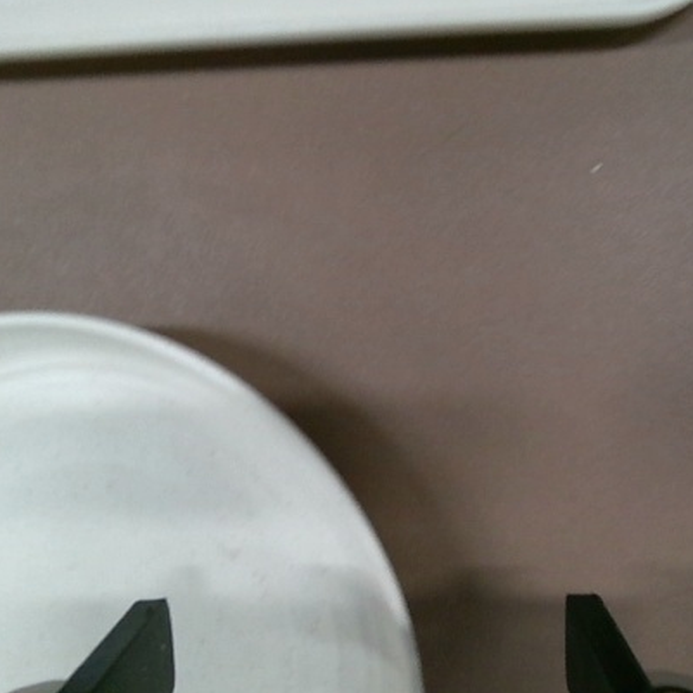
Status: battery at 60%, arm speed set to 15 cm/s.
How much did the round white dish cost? Can't tell from the photo.
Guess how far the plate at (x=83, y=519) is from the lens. 18.9 centimeters
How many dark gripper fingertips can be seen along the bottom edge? Two.
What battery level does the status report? The battery is at 60%.
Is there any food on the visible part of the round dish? No, there isn't.
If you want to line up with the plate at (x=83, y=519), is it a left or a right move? Left
